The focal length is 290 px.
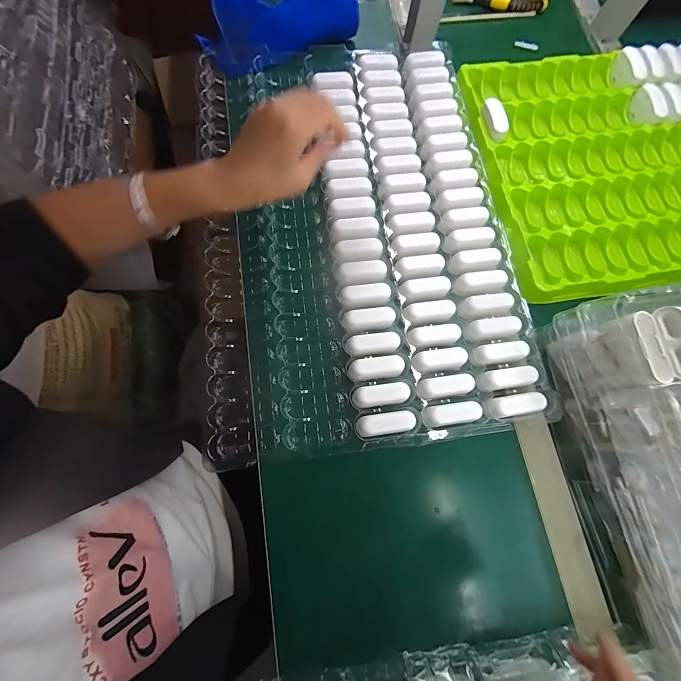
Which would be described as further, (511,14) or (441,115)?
(511,14)

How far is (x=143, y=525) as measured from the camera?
0.843 feet

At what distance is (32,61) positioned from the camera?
51.5cm

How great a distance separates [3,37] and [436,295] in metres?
0.785

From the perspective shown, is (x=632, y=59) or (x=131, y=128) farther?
(x=131, y=128)

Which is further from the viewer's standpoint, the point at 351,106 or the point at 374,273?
the point at 351,106

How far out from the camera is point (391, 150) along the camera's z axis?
16.09 inches

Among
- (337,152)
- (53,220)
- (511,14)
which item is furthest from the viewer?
(511,14)

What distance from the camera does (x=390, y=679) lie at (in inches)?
10.51

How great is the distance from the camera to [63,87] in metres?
0.581

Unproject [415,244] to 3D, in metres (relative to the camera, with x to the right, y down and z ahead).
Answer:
(0.096, -0.123, 0.375)

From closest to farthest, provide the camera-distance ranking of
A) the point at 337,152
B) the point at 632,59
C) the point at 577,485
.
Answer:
the point at 577,485
the point at 337,152
the point at 632,59

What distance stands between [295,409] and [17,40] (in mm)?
769

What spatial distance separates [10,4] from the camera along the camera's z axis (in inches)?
18.97

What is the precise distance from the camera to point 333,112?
0.276m

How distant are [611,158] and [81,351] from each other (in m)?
1.077

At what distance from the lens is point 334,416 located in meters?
0.340

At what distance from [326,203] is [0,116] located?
0.545 m

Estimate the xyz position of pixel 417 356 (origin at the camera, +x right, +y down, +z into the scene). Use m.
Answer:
(0.091, 0.019, 0.344)

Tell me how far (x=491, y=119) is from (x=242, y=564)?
704mm

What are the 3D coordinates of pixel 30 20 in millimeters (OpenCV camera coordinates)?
(-546, -565, 517)

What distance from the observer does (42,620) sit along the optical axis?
163 millimetres

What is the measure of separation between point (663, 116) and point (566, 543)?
60.9 centimetres
